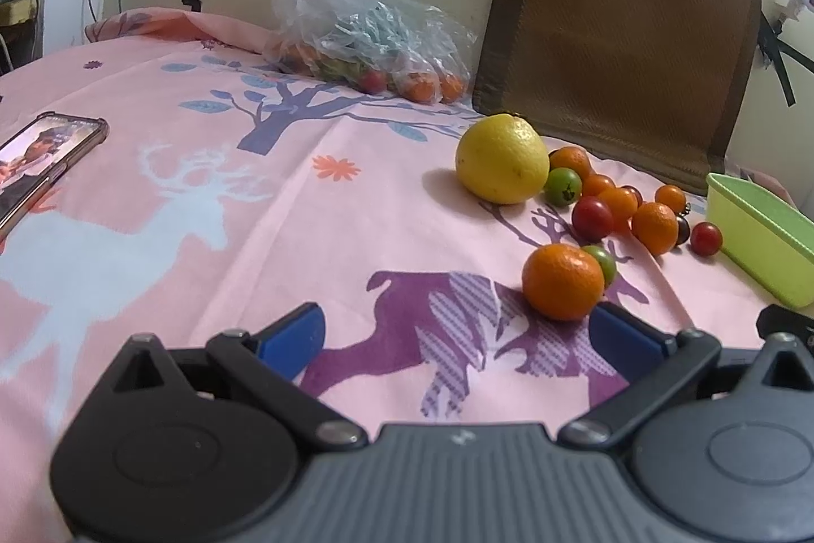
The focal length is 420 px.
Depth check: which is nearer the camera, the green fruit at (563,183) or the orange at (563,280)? the orange
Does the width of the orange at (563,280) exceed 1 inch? yes
